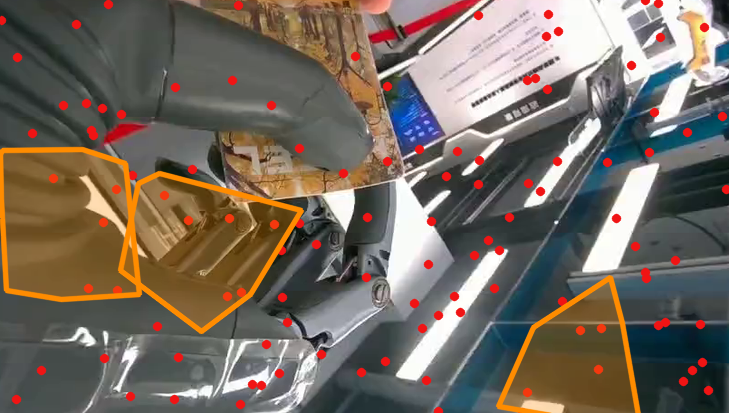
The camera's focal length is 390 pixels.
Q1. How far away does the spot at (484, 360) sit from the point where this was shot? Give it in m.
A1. 2.47 m

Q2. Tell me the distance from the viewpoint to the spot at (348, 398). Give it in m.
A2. 3.47 m

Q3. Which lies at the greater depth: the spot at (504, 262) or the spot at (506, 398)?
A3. The spot at (504, 262)

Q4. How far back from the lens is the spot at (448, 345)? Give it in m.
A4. 3.20 m

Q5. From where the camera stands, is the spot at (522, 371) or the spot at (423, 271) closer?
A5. The spot at (522, 371)

